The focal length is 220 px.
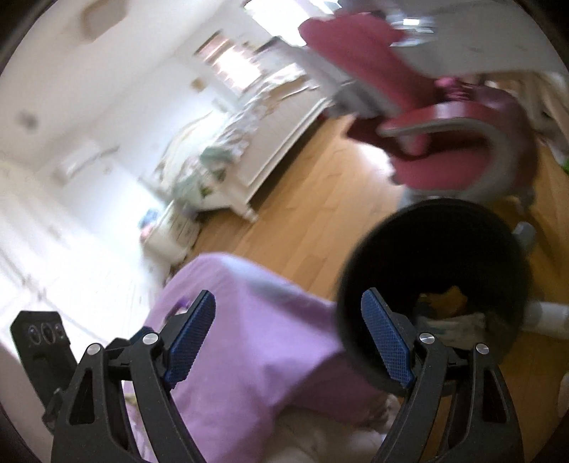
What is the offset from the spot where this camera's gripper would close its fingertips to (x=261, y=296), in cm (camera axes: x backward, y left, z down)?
(-16.5, 3.4, 4.5)

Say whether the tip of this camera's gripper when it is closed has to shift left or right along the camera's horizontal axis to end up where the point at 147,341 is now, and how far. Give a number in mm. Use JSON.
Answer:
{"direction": "left", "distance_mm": 54}

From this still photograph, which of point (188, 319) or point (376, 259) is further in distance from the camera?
point (376, 259)

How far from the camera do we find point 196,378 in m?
0.23

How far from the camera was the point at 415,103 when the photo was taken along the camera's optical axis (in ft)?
0.91

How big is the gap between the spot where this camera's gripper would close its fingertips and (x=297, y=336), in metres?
0.16

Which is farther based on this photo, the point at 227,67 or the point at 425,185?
the point at 227,67

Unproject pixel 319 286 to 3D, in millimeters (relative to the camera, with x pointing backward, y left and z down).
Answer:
(-971, -155, 219)

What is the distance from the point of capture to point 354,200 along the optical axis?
1158mm

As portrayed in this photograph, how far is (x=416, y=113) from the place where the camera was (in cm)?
26.3

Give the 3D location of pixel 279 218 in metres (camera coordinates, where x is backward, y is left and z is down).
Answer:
(-1.600, 0.042, -0.135)

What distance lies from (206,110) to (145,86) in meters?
1.34

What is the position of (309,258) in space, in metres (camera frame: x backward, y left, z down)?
(-1.128, -0.128, 0.107)

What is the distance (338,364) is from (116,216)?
327.4cm

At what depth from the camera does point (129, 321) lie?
41.69 inches

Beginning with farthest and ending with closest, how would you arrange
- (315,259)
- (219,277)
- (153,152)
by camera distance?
(153,152)
(315,259)
(219,277)

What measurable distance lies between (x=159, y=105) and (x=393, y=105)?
4.12 m

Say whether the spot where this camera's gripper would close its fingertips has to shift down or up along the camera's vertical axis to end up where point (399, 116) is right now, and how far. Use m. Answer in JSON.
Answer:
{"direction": "up", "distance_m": 0.240}

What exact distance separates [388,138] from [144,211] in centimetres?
337.9

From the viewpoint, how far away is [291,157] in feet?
7.18

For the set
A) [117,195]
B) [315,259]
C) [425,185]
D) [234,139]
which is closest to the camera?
[425,185]

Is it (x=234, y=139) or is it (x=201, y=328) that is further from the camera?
(x=234, y=139)

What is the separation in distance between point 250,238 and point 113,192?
97.10 inches

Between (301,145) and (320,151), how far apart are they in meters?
0.49

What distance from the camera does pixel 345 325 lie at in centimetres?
27.3

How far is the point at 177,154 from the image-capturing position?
3185mm

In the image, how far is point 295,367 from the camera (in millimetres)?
212
